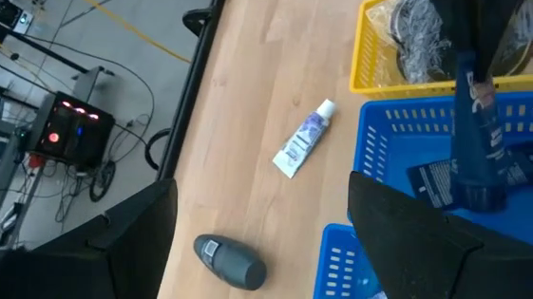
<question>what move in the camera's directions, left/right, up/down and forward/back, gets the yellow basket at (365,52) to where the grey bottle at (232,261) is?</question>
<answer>left by 0.138 meters, down by 0.221 meters, forward by 0.011 meters</answer>
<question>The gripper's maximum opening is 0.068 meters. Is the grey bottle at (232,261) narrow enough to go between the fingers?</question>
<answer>yes</answer>
